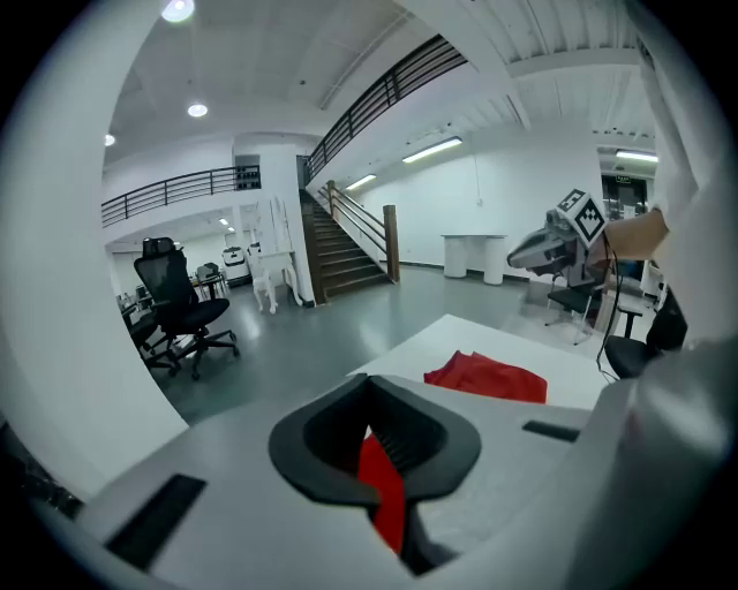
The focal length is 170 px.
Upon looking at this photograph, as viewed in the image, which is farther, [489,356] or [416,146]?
[416,146]

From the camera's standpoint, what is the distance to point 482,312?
165.3 centimetres

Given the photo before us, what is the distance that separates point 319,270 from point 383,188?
10.868ft

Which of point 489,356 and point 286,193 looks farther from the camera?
point 286,193

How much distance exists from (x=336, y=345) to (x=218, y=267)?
459.3cm

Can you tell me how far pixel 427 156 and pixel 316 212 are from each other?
301.4 centimetres

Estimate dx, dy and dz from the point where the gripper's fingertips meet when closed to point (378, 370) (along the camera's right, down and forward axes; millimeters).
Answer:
(22, 149, 318)

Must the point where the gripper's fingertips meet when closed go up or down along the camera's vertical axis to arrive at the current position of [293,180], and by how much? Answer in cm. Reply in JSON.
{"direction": "up", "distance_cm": 143.3}

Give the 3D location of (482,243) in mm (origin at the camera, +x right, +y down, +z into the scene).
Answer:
(1990, -843, 2642)

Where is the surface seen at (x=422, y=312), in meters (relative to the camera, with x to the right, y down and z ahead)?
(0.600, 0.224, 1.840)

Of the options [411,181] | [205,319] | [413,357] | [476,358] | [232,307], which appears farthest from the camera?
[411,181]

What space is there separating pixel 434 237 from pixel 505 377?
361.7cm

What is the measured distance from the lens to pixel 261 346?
1.45 m

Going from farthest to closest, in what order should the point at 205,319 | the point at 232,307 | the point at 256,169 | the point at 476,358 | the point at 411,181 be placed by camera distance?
1. the point at 256,169
2. the point at 411,181
3. the point at 232,307
4. the point at 205,319
5. the point at 476,358

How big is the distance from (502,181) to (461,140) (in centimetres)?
92.0

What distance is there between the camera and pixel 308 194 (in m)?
5.03

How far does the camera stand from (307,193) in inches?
201.37

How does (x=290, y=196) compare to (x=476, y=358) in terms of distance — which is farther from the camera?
(x=290, y=196)

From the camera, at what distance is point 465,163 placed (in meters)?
2.47

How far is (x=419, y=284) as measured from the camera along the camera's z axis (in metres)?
2.80

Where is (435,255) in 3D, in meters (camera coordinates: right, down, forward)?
(1.463, -0.802, 3.578)

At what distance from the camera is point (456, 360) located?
15.31 inches

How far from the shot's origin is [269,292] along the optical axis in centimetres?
207.2

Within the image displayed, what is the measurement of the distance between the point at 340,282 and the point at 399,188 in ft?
9.38

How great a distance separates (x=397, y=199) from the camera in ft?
12.94

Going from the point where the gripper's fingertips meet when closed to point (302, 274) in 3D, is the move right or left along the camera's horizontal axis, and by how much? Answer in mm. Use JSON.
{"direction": "left", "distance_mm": 816}

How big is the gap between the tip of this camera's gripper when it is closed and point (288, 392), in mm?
1162
